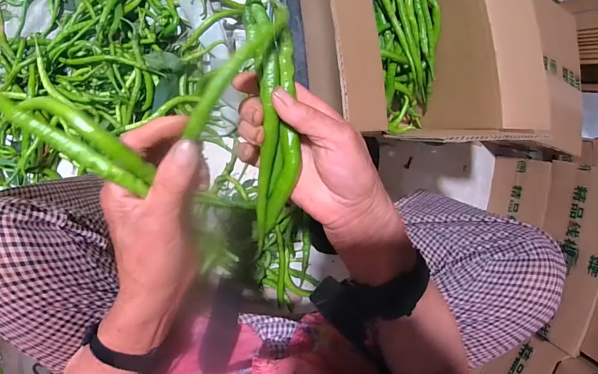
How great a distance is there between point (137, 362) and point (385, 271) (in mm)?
221

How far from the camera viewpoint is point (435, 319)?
296mm

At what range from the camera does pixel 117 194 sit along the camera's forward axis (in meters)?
0.226

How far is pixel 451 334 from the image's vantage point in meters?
0.303

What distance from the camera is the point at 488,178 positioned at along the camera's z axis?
83.6 cm

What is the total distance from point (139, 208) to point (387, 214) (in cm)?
18.8

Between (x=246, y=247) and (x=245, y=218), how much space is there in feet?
0.196

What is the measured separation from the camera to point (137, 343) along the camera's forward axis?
24.6 cm

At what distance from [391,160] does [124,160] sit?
61.9cm

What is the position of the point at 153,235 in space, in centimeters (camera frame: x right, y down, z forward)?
(-9.3, 3.2, 22.0)

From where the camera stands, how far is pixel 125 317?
237 millimetres

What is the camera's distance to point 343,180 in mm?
266

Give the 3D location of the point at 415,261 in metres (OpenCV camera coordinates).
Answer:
(0.103, 0.063, 0.299)

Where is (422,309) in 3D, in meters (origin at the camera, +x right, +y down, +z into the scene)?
(0.114, 0.104, 0.296)

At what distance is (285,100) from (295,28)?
37.0 cm

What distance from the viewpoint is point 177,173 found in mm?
228

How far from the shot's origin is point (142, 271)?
22.4 centimetres
